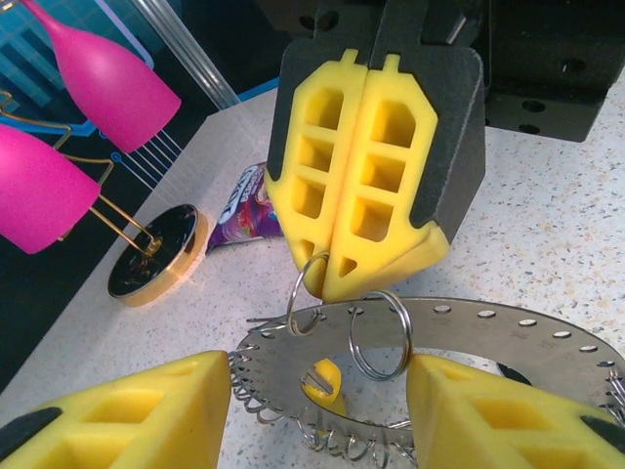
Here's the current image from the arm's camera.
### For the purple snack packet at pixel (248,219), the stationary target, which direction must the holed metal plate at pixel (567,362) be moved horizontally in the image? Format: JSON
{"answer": "left"}

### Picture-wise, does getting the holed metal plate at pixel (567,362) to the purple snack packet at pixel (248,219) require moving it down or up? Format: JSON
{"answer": "up"}

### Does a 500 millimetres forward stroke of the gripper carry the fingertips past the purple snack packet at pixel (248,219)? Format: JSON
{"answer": true}

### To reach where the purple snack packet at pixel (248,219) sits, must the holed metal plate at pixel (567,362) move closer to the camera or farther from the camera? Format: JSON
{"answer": "farther"}

